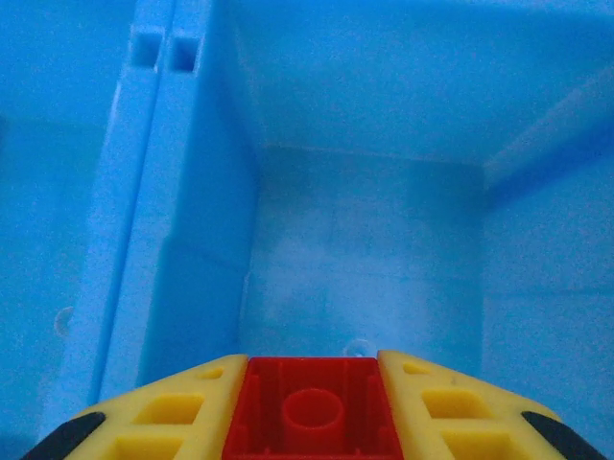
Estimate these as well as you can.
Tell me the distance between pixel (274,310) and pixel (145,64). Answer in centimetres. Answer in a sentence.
A straight line from pixel (274,310) to pixel (145,64) would be 13 centimetres long.
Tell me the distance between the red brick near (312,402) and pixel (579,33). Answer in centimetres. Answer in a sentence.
A straight line from the red brick near (312,402) to pixel (579,33) would be 14 centimetres long.
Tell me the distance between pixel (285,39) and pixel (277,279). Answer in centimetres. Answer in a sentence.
A straight line from pixel (285,39) to pixel (277,279) would be 12 centimetres long.
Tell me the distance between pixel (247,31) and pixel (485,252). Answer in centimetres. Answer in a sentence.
A straight line from pixel (247,31) to pixel (485,252) would be 16 centimetres long.
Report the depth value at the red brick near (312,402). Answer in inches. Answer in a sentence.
Measured from the camera, the red brick near (312,402) is 3 inches away.
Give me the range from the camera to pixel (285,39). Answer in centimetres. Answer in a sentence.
From the viewpoint of this photo, pixel (285,39) is 13 centimetres away.
